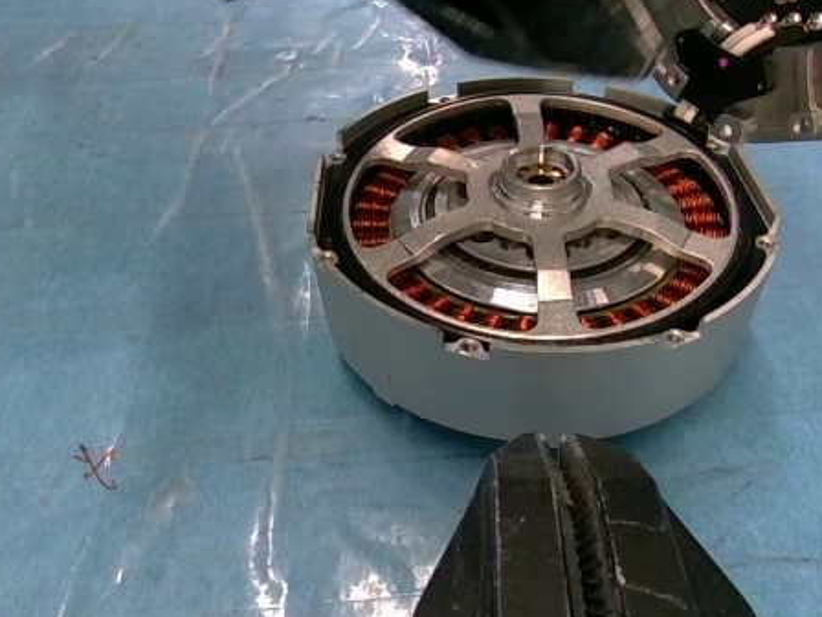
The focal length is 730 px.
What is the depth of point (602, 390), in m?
0.126
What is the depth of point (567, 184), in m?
0.137
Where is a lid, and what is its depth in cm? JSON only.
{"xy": [802, 41], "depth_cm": 14.0}
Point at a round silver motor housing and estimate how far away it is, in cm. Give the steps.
Pixel: (586, 371)
Opposite edges: (314, 258), (775, 258)
Size in the image = 775 - 314 = 461 px
Actual size ≈ 8.1 cm
Depth = focal length × actual size / size in the image = 730 × 8.1 / 461 = 12.8 cm
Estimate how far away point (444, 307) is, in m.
0.128
